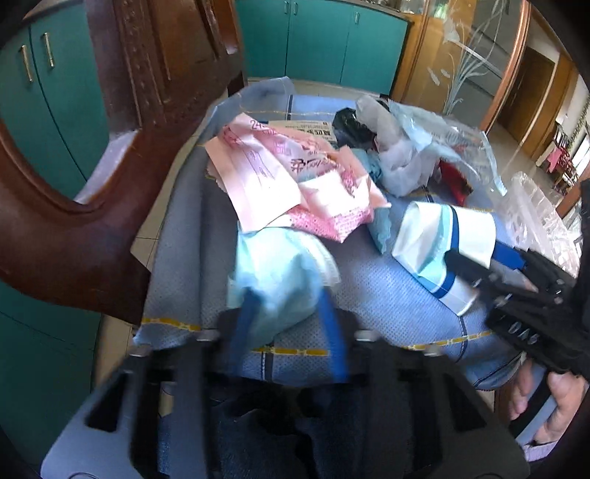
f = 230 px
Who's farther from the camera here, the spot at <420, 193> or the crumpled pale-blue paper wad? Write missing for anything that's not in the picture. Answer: the spot at <420, 193>
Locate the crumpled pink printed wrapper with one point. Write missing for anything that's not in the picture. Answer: <295, 176>
